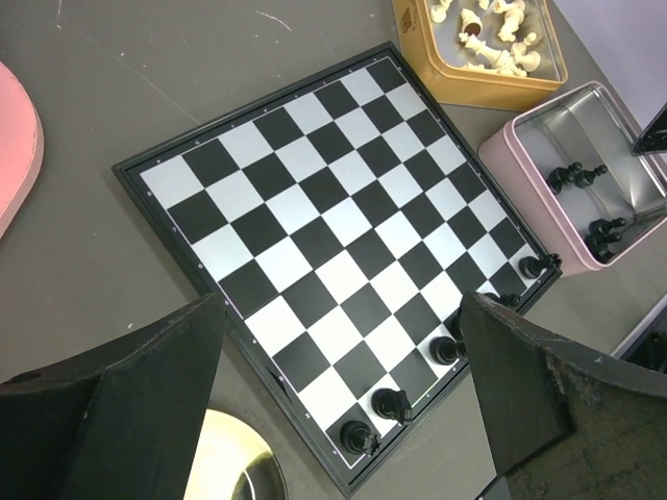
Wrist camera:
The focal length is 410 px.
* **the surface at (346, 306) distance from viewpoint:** 348 mm
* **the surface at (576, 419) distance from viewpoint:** 74 mm
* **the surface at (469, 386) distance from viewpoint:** 388 mm
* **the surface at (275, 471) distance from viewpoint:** 302 mm
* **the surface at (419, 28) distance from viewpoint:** 437 mm
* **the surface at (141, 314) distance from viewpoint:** 314 mm
